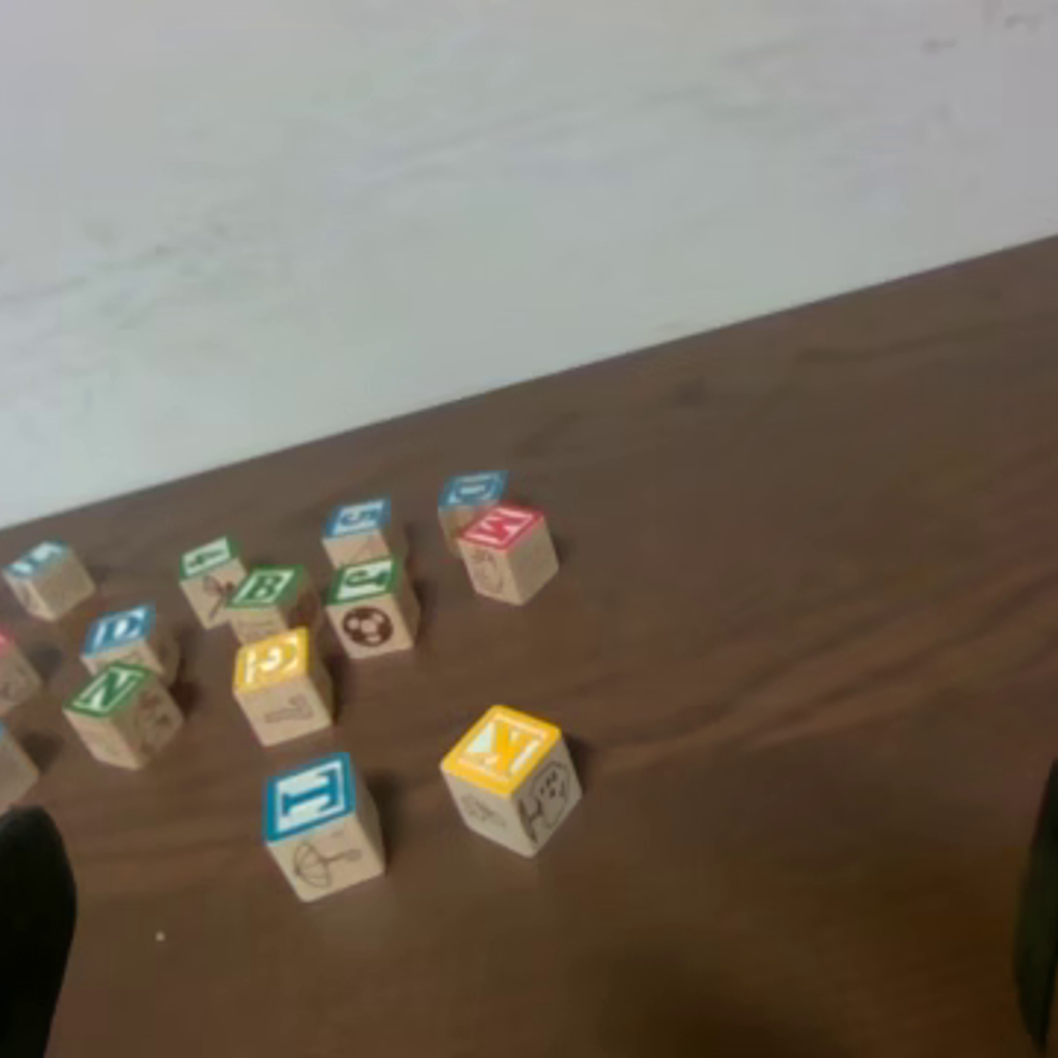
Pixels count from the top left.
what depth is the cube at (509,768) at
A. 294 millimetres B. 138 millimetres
A
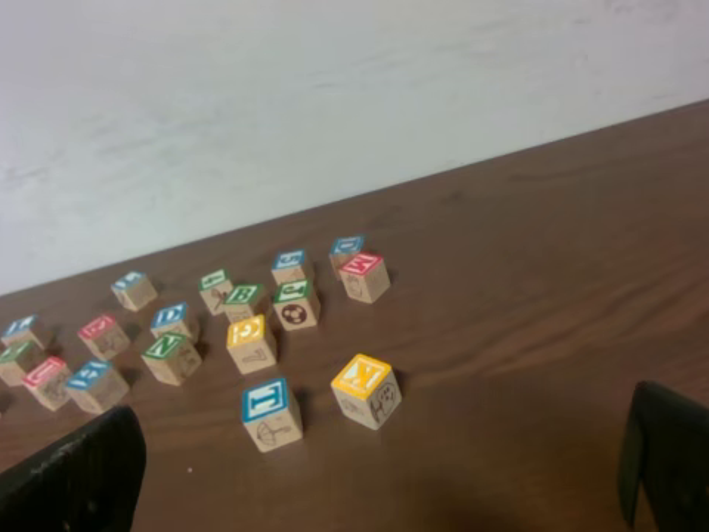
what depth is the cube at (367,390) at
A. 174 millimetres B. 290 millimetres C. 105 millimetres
B
